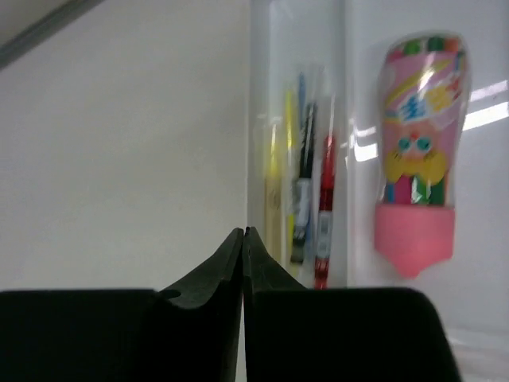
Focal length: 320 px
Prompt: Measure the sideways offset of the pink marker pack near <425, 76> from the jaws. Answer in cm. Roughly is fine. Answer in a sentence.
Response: The side offset from the fingertips to the pink marker pack near <425, 76> works out to 10 centimetres to the right.

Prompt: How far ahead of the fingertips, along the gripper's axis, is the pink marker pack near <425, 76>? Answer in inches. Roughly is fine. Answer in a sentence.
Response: Depth-wise, along the approach, the pink marker pack near <425, 76> lies in front of the fingers by 3 inches.

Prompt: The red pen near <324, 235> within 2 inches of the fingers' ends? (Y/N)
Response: N

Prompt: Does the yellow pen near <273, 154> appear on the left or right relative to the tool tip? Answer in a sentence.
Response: Measured against the claw, the yellow pen near <273, 154> lies right.

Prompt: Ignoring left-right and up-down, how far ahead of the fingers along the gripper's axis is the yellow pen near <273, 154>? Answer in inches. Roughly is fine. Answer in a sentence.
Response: Projected onto the approach axis, the distance from the fingertips to the yellow pen near <273, 154> comes to 4 inches.

